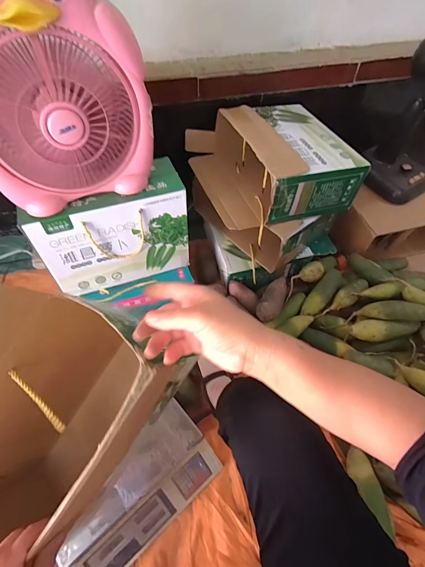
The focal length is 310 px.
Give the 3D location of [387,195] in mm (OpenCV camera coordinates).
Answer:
(596, -298, 1048)

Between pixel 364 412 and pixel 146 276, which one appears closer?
pixel 364 412

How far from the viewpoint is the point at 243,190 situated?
892 millimetres

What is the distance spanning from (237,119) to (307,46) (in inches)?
14.62

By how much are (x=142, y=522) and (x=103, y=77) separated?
0.918m

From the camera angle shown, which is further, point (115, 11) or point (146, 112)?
point (146, 112)

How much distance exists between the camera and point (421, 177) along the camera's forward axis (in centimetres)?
104.2

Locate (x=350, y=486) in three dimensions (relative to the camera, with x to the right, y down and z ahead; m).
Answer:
(0.180, 0.265, 0.403)

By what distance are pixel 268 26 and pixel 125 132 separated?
0.586 meters

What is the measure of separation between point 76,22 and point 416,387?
3.265ft

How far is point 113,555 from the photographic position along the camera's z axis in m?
0.607

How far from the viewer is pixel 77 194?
2.145 feet

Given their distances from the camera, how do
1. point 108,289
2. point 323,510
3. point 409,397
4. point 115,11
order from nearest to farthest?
1. point 409,397
2. point 323,510
3. point 115,11
4. point 108,289

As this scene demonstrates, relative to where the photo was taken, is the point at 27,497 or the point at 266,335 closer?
the point at 266,335

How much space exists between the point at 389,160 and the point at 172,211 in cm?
88.1

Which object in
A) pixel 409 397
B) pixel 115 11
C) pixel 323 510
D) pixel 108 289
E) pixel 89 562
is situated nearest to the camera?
pixel 409 397

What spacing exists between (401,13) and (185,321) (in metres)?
1.242

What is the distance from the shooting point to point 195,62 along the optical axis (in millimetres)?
860

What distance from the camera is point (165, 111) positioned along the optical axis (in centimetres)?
115.6

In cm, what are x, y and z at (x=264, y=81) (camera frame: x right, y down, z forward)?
(16.4, -63.8, 97.4)

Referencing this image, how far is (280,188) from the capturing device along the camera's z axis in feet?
2.304

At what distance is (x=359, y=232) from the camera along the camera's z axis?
102.1 centimetres

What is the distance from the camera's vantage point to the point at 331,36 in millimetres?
923
